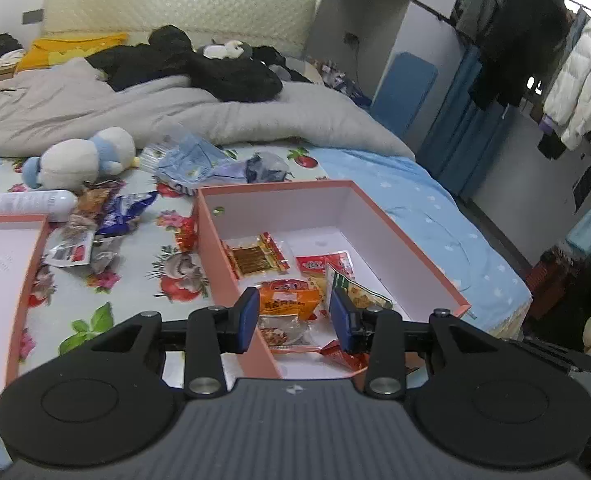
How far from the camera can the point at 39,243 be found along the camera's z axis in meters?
0.382

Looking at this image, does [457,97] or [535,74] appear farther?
[457,97]

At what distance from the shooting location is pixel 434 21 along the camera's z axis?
1.559 m

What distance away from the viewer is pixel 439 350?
0.262 feet

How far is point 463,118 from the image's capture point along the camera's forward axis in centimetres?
207.8

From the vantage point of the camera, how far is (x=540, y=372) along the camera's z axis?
0.053 meters

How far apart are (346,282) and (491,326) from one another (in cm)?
38.8

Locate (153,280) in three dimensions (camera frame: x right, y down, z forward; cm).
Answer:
(-22.3, 6.6, 44.6)

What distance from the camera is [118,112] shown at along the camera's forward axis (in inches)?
24.50

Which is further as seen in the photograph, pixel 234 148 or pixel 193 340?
pixel 234 148

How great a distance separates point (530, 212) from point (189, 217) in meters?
2.324

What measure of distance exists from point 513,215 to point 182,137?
2.335 m

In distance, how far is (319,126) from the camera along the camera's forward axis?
910mm

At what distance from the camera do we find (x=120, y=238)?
434 millimetres

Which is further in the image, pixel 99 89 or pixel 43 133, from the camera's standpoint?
pixel 99 89

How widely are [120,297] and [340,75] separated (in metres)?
2.187

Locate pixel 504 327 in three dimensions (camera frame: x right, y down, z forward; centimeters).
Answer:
(53.1, 23.1, 62.5)

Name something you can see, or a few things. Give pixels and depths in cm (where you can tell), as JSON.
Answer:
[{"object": "red pack", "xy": [323, 262]}, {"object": "orange pack", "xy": [291, 299], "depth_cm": 43.8}, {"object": "box", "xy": [411, 249], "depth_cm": 48.9}, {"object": "brown strip pack", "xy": [256, 255], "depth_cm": 54.2}, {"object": "plush toy", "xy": [80, 157], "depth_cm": 46.0}, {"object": "bed", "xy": [440, 208], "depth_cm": 89.3}]
